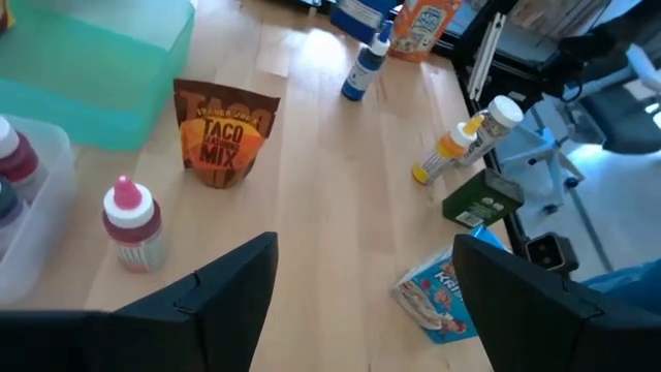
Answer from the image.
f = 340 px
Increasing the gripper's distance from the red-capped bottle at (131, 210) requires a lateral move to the right.
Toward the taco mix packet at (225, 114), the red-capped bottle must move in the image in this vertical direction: up.
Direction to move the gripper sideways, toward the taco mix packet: left.
